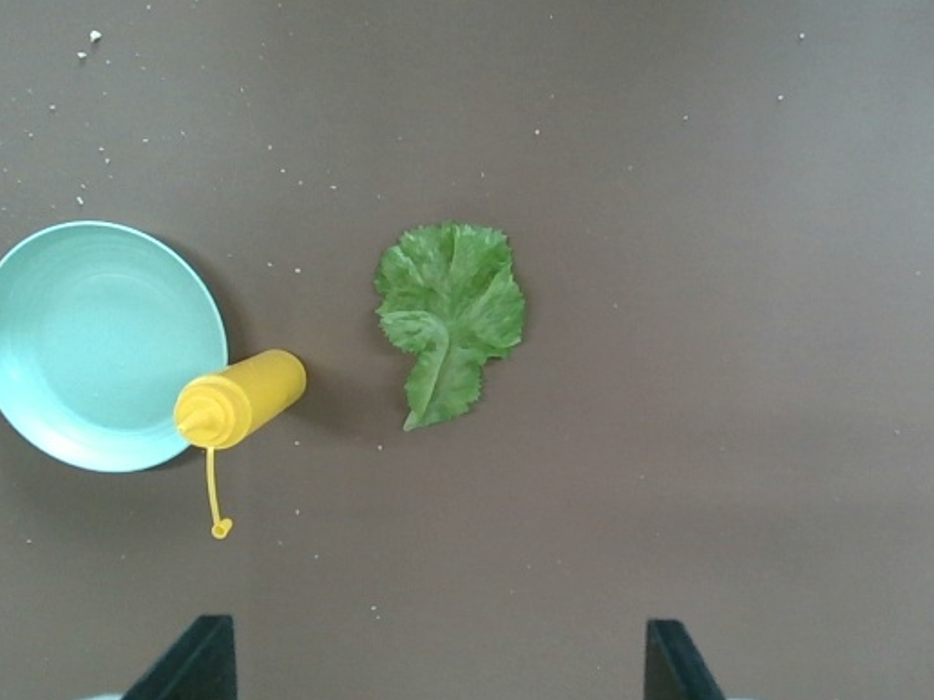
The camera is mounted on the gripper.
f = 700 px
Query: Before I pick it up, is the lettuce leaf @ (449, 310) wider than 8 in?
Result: no
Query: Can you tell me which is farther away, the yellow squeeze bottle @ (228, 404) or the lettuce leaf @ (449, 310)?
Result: the lettuce leaf
